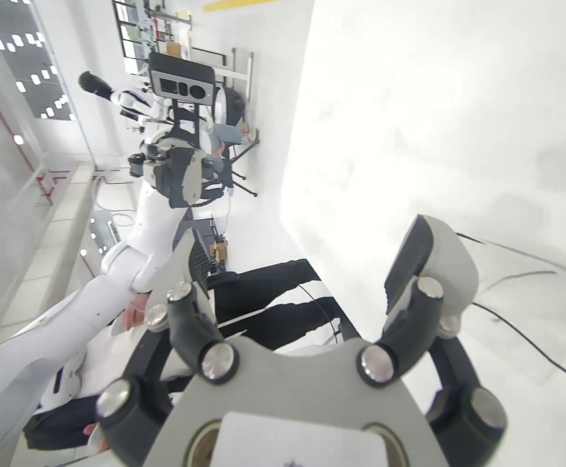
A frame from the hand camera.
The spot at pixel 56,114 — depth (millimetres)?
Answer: 4762 mm
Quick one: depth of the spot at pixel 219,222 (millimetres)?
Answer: 4880 mm
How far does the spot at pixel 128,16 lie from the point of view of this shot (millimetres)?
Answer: 4235 mm
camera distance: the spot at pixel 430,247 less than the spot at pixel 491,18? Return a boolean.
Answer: true
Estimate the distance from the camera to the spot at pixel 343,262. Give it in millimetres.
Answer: 392 mm
